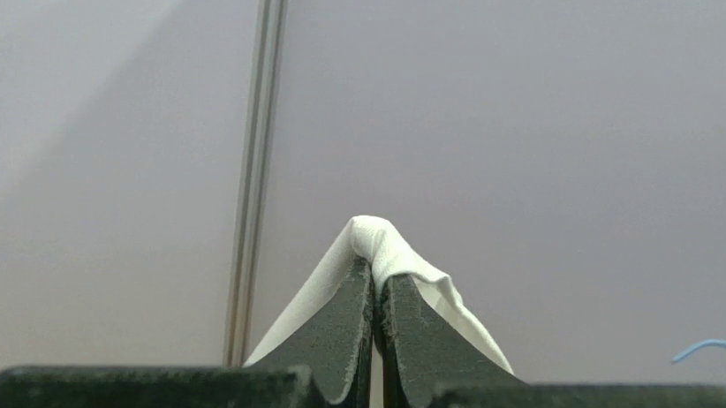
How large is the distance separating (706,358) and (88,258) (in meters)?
0.72

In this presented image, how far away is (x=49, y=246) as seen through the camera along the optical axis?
623 millimetres

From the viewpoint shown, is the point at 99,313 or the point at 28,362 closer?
the point at 28,362

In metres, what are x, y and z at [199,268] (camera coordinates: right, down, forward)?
(-0.241, 0.096, 0.856)

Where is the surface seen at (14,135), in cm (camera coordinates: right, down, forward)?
(-33.4, -6.6, 55.6)

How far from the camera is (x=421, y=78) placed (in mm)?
740

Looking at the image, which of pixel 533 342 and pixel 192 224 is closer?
pixel 533 342

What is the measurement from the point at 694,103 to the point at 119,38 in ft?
2.06

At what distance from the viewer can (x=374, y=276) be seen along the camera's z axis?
0.426ft

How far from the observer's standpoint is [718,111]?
0.59 m

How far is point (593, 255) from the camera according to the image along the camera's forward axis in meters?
0.68

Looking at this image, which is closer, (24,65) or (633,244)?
(24,65)

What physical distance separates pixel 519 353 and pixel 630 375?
0.14 m

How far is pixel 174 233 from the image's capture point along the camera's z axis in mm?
789

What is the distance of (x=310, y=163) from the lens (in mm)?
843

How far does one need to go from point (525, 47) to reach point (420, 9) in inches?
5.63

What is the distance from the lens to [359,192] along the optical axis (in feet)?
2.68
